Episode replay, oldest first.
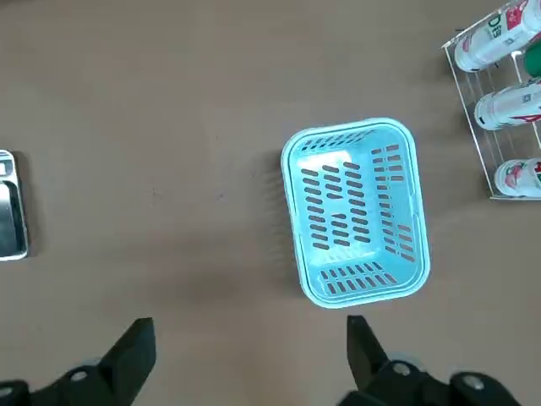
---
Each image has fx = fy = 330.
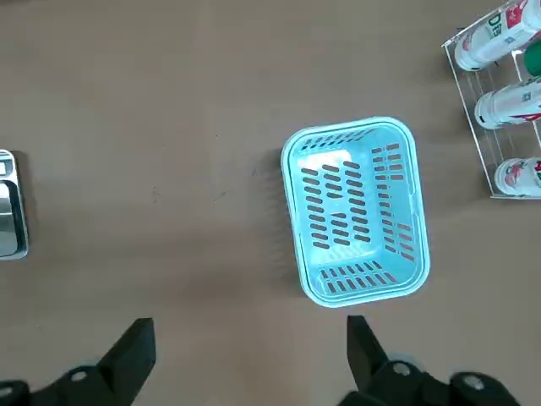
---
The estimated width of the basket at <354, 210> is 19.8 cm.
